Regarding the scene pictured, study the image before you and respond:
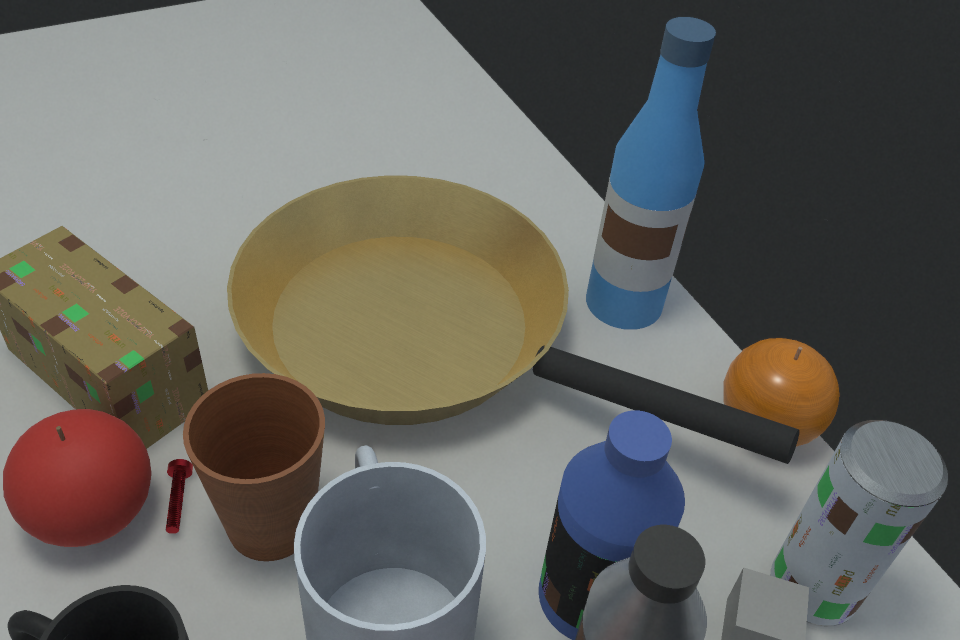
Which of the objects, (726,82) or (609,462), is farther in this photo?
(726,82)

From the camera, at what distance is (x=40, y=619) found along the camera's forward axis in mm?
441

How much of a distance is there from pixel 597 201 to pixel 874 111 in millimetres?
1520

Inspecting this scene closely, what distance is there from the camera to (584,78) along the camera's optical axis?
2.10m

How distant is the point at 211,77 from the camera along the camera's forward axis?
91.4 cm

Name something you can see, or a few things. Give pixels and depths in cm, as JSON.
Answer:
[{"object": "bolt", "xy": [177, 492], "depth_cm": 57.4}, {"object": "mug", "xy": [390, 555], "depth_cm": 54.6}]

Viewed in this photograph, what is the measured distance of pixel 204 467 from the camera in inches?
19.16

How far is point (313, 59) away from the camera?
3.112ft

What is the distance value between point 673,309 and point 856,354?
952 millimetres

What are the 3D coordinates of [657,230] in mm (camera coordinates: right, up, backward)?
(121, 61, -641)

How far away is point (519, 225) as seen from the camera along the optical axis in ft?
2.39

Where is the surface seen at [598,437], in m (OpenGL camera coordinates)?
(0.080, -0.080, -0.638)

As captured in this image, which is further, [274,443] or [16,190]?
[16,190]

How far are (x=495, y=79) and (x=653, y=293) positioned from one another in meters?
1.48

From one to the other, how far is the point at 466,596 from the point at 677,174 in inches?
12.32

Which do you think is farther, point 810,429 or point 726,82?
point 726,82

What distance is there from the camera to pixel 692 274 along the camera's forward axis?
5.467ft

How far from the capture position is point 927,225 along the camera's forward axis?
5.931 ft
